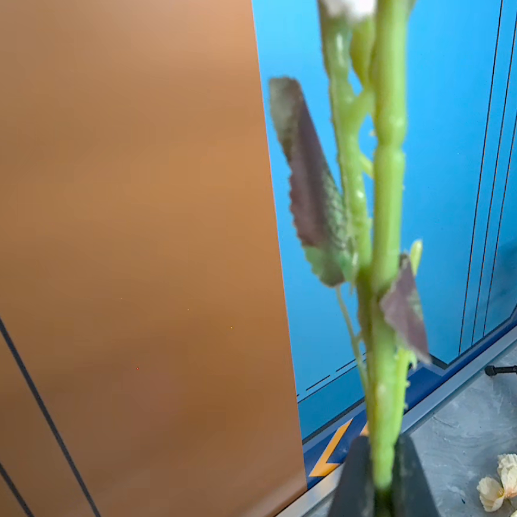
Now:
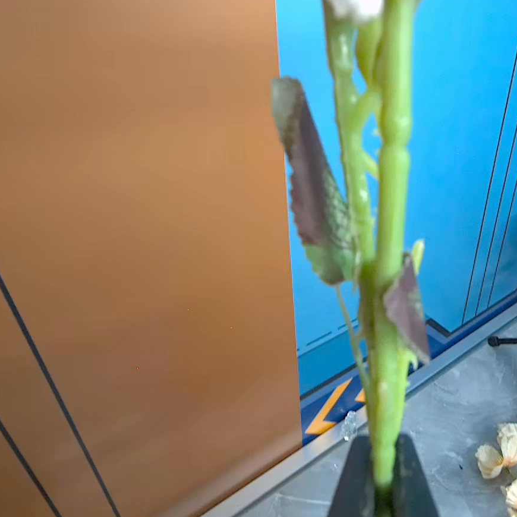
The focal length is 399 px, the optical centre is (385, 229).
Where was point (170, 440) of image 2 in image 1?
[177, 494]
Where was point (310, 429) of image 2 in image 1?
[314, 472]
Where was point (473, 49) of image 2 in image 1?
[448, 102]
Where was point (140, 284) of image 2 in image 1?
[145, 349]
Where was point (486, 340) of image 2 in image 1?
[483, 369]
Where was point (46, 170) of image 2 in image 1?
[59, 255]
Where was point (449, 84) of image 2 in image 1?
[427, 135]
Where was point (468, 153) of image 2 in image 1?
[451, 194]
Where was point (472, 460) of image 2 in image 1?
[474, 494]
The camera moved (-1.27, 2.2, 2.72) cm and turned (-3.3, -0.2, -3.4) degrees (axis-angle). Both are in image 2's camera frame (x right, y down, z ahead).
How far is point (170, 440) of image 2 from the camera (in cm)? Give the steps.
In image 1: (177, 494)
Lens distortion: small, but non-square pixels can throw off triangulation
Depth by eye: about 40.2 cm
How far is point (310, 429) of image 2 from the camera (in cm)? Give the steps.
In image 1: (314, 472)
Lens distortion: small, but non-square pixels can throw off triangulation
Depth by eye: about 55.5 cm
